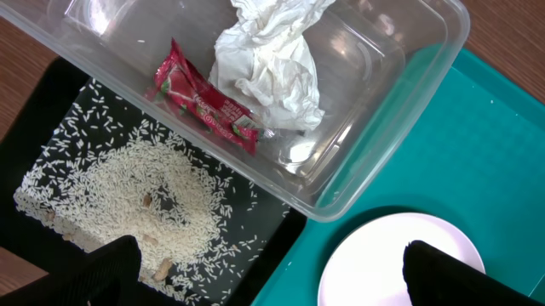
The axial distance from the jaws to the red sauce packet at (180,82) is 18.3 centimeters.
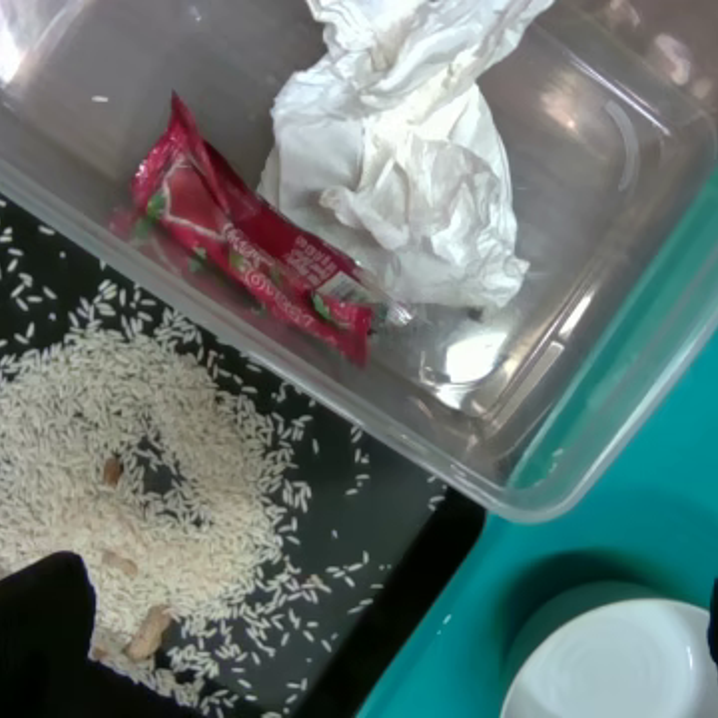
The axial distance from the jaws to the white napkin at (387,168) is 18.9 centimeters.
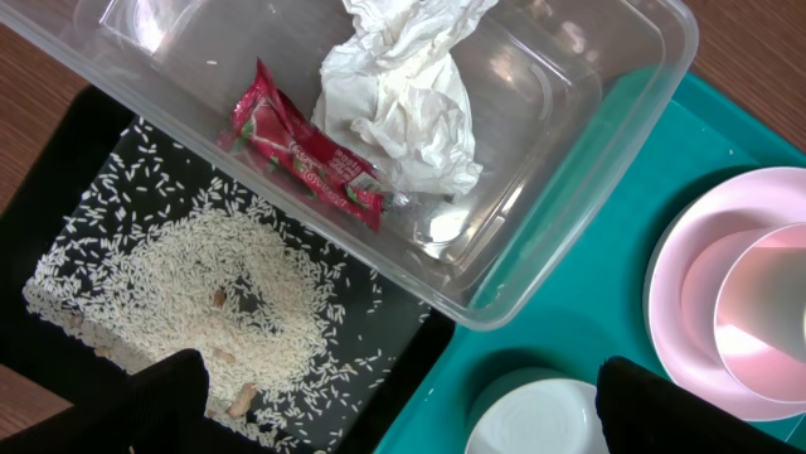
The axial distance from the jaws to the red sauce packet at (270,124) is 18.8 centimeters.
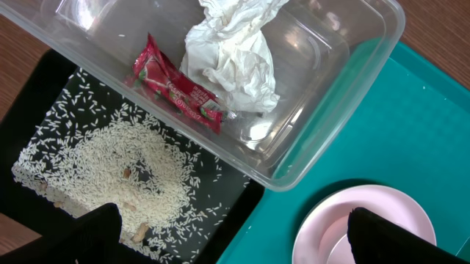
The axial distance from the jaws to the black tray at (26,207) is 14.5 centimeters.
